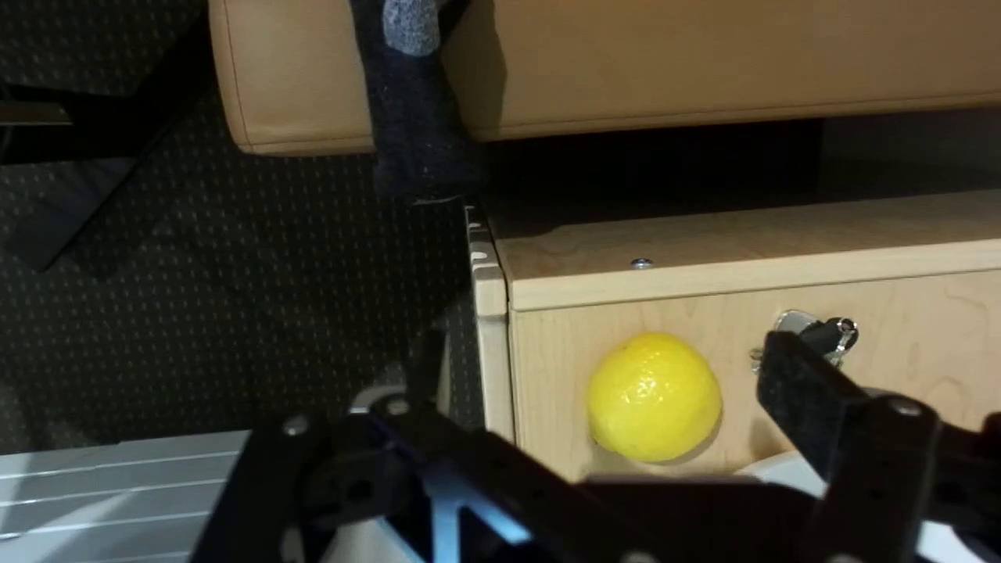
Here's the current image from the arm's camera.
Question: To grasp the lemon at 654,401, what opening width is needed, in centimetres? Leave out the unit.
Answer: 7.6

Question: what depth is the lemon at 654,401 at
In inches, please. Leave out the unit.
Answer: 11.8

